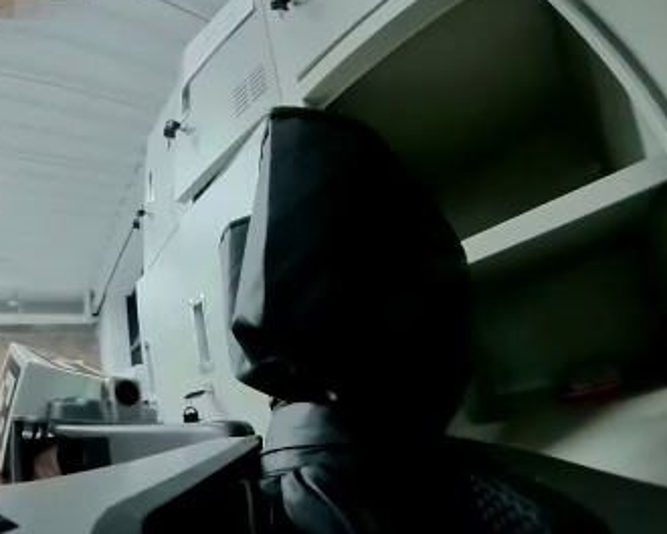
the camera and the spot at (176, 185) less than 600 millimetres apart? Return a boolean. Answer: True
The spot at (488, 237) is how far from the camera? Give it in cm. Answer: 21.1 centimetres
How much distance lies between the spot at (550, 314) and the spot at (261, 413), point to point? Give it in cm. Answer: 43.1 centimetres
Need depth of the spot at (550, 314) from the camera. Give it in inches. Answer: 15.8 inches
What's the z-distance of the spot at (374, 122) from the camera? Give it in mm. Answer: 340 millimetres
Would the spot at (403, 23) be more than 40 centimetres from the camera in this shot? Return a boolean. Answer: False
